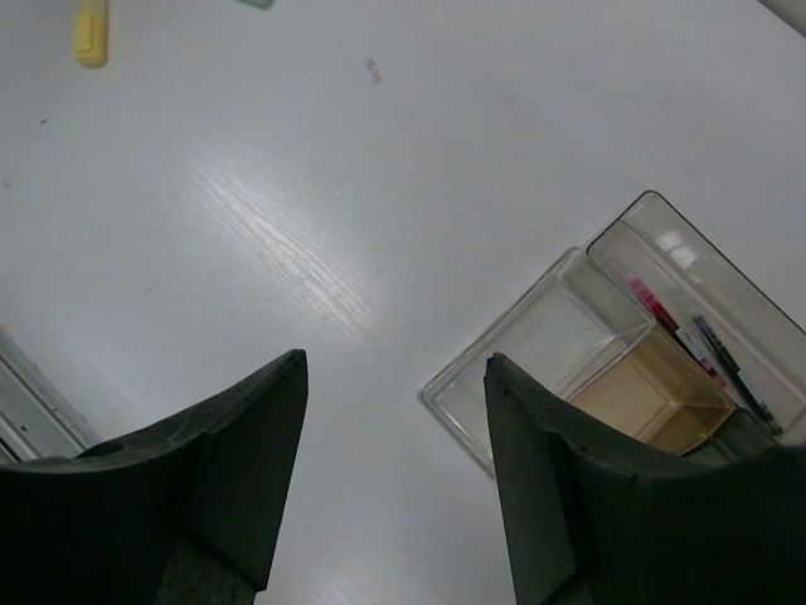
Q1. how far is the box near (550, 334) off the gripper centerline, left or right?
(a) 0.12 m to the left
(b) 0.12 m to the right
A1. b

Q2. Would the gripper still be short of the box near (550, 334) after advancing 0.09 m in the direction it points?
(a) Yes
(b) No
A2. a

